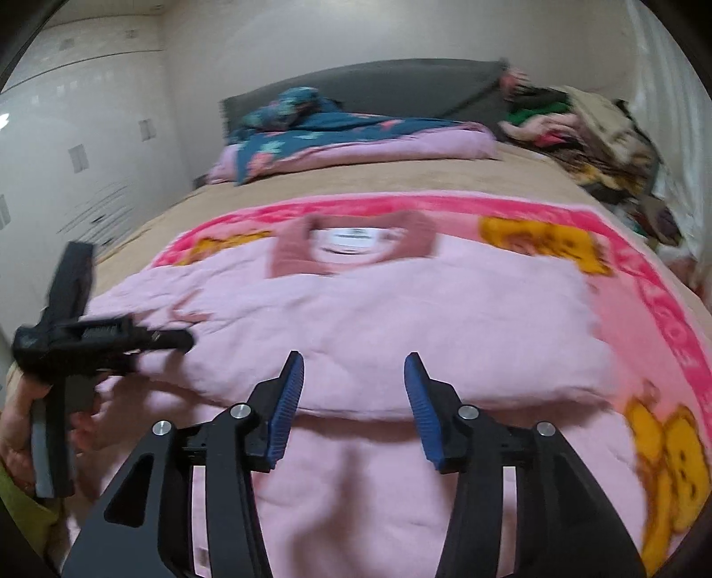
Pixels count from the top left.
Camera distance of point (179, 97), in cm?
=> 176.6
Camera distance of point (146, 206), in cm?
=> 187.5
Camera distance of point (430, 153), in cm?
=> 98.6
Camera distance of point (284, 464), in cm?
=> 15.1
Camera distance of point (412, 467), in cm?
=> 14.1
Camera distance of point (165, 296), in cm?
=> 32.8
